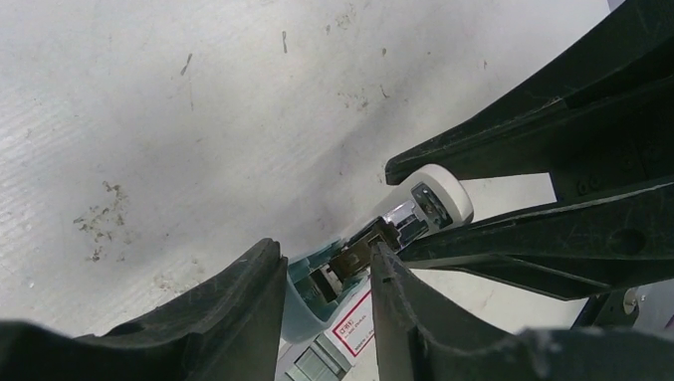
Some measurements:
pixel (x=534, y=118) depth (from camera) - 6.0 inches
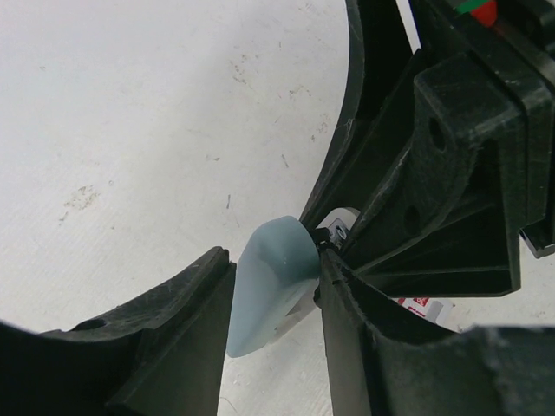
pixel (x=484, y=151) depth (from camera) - 3.0 inches
